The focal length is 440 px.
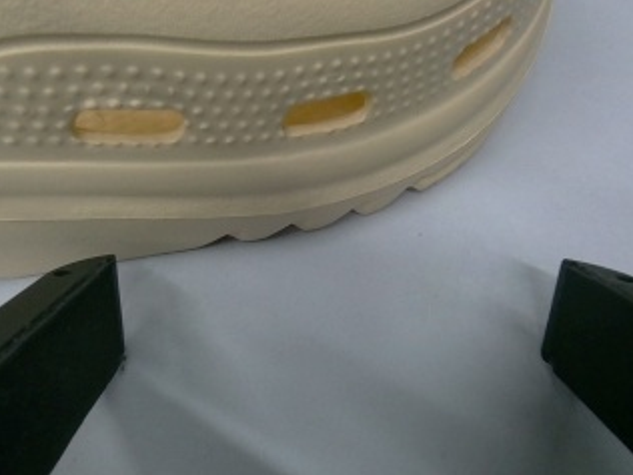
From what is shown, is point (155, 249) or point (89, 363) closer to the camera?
point (89, 363)

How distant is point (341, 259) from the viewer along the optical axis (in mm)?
115

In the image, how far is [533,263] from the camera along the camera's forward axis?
11.7cm

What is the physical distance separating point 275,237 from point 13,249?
0.200 feet

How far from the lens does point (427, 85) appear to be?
0.09 m

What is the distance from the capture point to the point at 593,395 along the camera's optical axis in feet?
0.26

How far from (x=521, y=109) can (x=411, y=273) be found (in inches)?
2.71

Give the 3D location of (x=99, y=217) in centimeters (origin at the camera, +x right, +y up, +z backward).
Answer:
(-4.4, 0.4, -8.5)

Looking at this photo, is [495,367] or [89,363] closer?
[89,363]

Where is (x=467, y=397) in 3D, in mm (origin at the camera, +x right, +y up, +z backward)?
(34, -37, -101)

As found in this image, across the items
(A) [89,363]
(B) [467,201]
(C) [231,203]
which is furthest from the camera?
(B) [467,201]

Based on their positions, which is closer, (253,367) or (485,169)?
(253,367)

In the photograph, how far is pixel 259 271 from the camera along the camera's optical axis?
4.42 inches

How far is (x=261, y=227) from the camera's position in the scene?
105 millimetres

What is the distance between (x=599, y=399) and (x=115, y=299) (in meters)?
0.09

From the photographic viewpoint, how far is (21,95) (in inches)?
2.50

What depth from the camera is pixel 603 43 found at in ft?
0.51

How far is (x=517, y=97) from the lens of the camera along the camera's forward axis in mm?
143

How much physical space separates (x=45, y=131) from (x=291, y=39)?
43 millimetres

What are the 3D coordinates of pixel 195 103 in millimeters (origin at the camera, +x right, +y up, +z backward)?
(-21, 23, -73)

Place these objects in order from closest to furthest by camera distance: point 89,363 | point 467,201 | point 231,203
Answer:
point 89,363 < point 231,203 < point 467,201

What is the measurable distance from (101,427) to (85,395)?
0.044 ft

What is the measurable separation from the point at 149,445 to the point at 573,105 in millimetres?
154
